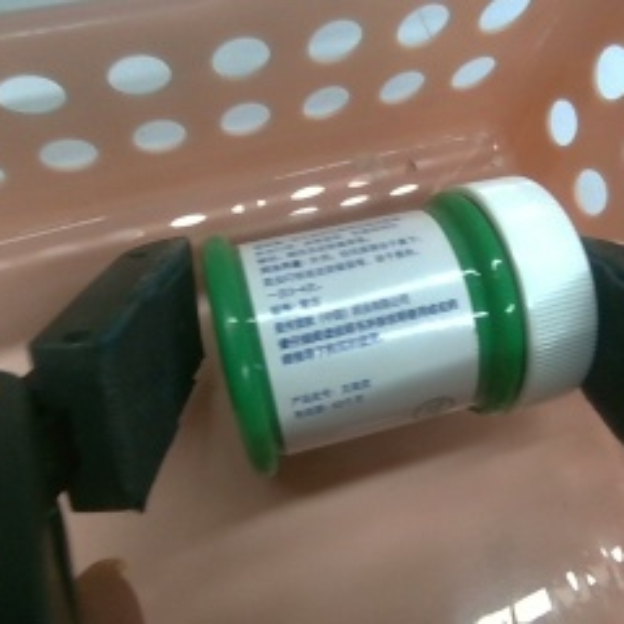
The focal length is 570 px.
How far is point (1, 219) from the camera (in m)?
0.102
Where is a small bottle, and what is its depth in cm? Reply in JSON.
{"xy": [404, 318], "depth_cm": 8.4}
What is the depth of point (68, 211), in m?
0.107
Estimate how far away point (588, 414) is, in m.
0.120
